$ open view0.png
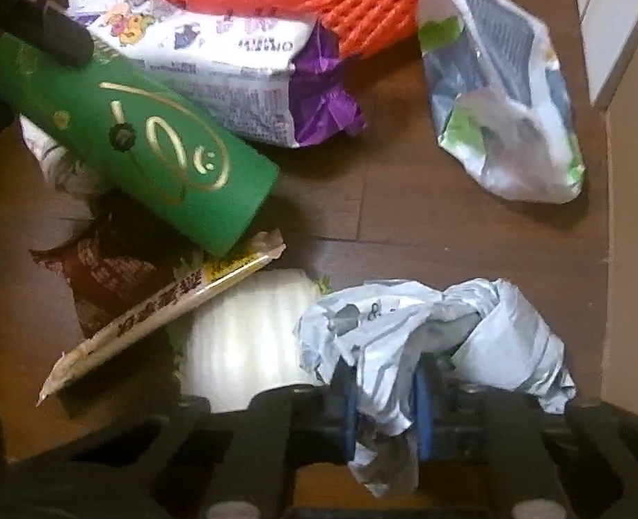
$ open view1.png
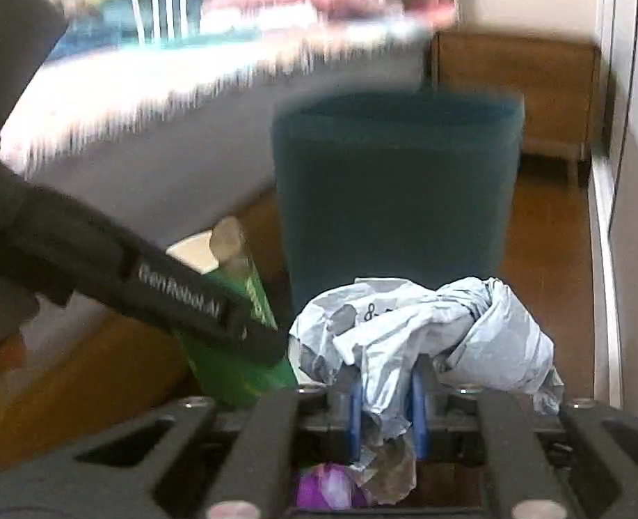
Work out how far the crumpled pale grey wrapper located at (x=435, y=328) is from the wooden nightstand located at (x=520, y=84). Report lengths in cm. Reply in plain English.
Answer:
Looks like 131.5 centimeters.
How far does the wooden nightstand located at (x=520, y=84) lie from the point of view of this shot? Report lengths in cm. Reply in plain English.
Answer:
Roughly 123.9 centimeters.
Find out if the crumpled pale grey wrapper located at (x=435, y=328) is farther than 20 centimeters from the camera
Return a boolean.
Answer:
False
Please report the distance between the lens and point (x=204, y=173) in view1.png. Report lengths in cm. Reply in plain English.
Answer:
About 60.3 centimeters.
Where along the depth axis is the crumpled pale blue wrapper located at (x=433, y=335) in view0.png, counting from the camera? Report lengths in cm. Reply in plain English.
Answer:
It's roughly 12.2 centimeters from the lens.
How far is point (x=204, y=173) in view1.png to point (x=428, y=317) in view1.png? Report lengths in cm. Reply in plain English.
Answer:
That's roughly 52.2 centimeters.
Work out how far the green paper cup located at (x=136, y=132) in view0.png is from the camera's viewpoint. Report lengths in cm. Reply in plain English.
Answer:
Approximately 19.5 centimeters.
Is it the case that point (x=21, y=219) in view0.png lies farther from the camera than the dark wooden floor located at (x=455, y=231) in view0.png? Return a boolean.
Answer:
True
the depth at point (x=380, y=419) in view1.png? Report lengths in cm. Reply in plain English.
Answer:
I'd estimate 11.0 centimeters.
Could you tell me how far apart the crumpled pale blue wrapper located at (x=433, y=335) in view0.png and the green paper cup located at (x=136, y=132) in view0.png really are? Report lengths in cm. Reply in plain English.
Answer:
About 14.3 centimeters, straight-line.
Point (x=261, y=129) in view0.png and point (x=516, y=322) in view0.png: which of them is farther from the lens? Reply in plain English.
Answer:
I'd go with point (x=261, y=129) in view0.png.
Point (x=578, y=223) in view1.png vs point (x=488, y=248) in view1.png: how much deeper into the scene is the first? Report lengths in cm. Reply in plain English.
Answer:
About 75.9 centimeters further away.
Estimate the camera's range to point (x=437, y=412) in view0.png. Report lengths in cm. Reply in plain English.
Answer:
That's 9.3 centimeters.
